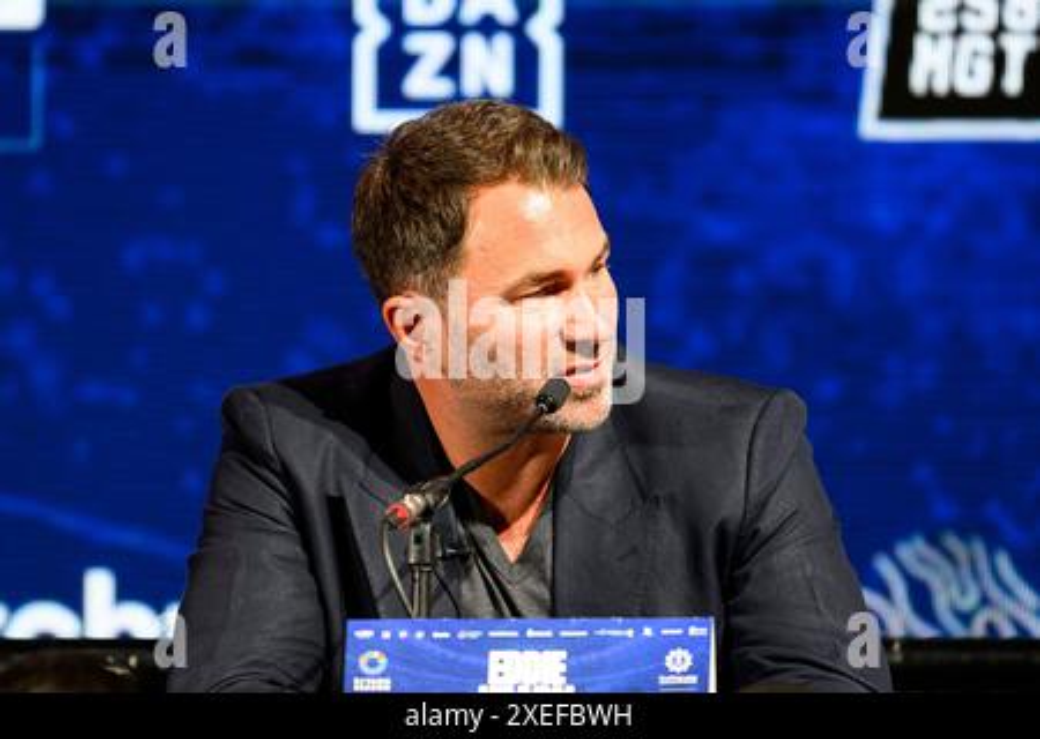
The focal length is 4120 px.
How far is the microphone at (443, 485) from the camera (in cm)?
418.0
